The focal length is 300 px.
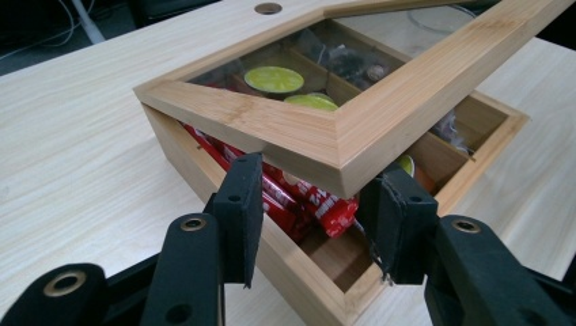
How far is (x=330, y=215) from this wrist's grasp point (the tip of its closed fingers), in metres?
0.073

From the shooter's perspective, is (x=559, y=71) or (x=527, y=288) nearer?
(x=527, y=288)

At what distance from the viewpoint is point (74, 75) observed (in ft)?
1.299

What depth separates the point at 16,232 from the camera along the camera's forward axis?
250 mm

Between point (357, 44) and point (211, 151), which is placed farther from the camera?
point (357, 44)

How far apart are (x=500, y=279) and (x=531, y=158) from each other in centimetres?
33.6

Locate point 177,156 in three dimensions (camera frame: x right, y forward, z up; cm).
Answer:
(-9.4, 25.0, 0.5)

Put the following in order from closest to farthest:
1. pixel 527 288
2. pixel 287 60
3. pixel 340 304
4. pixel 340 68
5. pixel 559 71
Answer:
pixel 527 288
pixel 340 304
pixel 340 68
pixel 287 60
pixel 559 71

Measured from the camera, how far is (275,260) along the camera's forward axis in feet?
0.578

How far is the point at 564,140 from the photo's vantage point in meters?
0.323

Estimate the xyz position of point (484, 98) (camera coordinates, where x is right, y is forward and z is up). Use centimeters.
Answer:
(16.9, 25.3, 5.6)

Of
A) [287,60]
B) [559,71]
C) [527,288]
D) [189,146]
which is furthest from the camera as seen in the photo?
[559,71]

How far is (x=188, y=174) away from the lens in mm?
255

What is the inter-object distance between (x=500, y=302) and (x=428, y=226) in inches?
1.02

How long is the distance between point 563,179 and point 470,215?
4.49 inches

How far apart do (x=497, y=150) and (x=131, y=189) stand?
0.312 metres

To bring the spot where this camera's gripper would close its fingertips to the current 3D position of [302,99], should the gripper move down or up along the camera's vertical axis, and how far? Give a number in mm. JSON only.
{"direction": "up", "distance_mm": 63}

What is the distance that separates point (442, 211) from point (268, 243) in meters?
0.109

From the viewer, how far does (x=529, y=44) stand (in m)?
0.451

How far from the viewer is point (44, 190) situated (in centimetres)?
27.7

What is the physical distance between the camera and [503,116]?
9.56 inches

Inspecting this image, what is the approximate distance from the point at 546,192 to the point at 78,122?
19.63 inches

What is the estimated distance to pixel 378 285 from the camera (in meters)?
0.155

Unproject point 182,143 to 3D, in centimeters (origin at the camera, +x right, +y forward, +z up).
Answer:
(-7.8, 21.7, 1.5)

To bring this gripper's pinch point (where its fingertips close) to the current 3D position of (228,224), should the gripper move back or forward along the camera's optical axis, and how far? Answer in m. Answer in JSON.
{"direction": "back", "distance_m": 0.038}

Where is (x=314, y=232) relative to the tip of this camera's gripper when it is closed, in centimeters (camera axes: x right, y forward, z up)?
(1.2, 13.3, -5.1)

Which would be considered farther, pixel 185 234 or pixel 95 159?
pixel 95 159
